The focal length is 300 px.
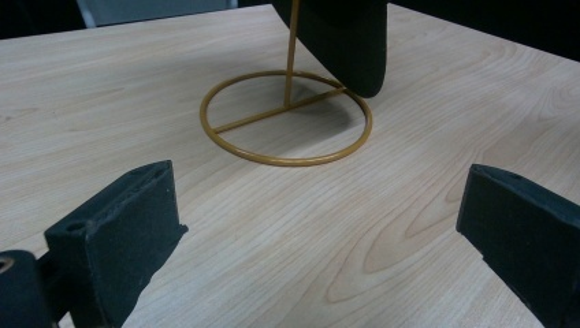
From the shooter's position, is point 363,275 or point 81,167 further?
point 81,167

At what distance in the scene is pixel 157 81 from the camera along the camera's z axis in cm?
31.7

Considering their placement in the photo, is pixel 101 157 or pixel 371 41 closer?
pixel 371 41

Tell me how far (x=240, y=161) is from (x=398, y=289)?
137mm

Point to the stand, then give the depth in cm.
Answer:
(286, 115), 28.0 cm

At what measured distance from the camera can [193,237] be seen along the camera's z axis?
175 mm

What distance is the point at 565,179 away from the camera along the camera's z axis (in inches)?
9.25

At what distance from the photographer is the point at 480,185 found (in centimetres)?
8.2

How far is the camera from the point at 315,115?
282mm

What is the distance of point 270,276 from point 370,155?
0.431ft

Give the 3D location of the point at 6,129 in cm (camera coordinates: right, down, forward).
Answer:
(-23.3, -2.9, 24.2)

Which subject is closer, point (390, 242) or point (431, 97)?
point (390, 242)

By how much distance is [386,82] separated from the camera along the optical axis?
1.135 ft

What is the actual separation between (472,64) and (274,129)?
0.319 meters

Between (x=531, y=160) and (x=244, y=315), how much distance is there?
0.863ft

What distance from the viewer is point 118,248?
6.2cm

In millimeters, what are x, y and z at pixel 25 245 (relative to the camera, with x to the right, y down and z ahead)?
(-149, 45, 165)

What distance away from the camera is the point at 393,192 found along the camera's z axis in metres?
0.213
